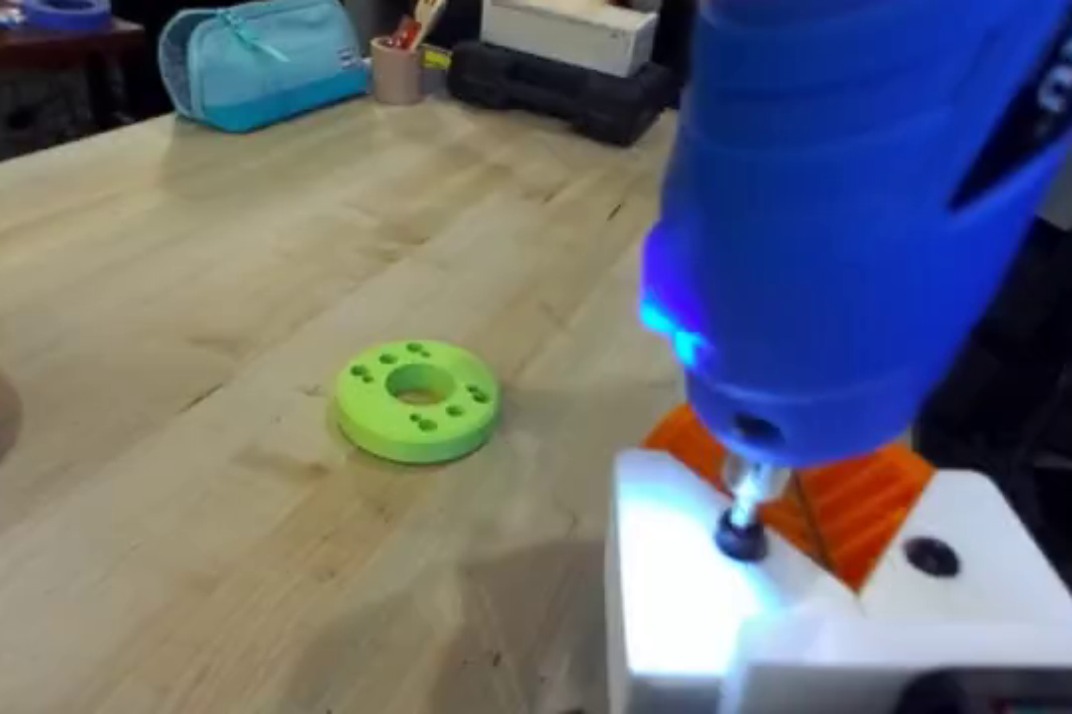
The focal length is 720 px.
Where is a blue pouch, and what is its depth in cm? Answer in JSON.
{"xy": [259, 58], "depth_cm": 68.0}
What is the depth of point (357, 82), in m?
0.81
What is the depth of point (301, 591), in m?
0.31
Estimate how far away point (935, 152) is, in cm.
9.2
